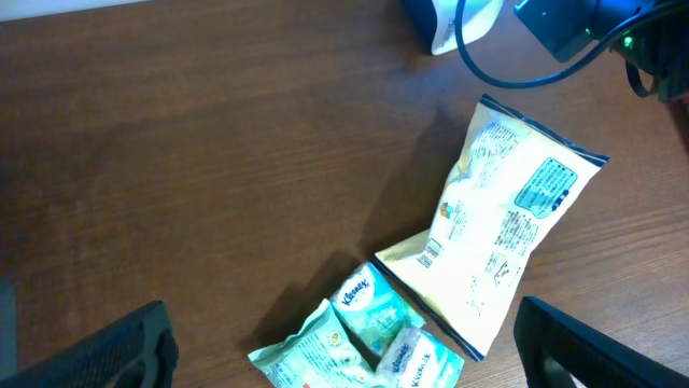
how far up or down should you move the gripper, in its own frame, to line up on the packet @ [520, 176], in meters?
0.058 m down
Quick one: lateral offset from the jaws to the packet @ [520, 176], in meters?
0.168 m right
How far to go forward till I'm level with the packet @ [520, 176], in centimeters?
about 23.8 cm
